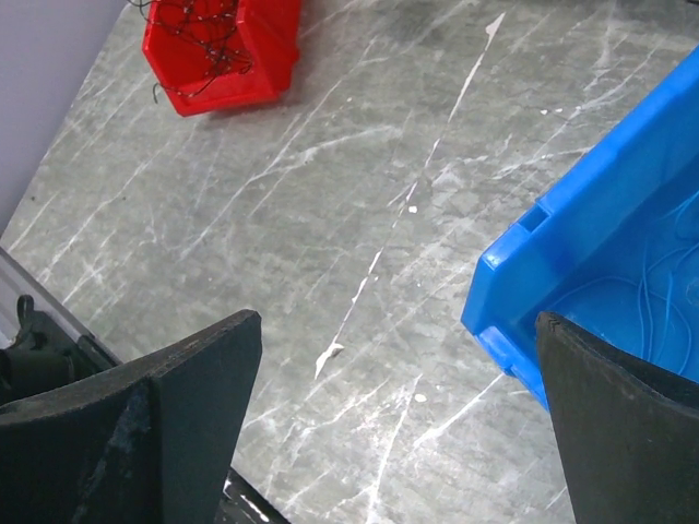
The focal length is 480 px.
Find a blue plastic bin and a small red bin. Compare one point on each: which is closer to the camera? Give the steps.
Blue plastic bin: pixel (689, 246), depth ≈ 29.0 cm
Small red bin: pixel (256, 30), depth ≈ 39.4 cm
Compare the depths: 29.0 < 39.4
Answer: blue plastic bin
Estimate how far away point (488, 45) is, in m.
0.38
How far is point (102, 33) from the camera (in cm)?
62.4
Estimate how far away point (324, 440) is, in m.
0.36
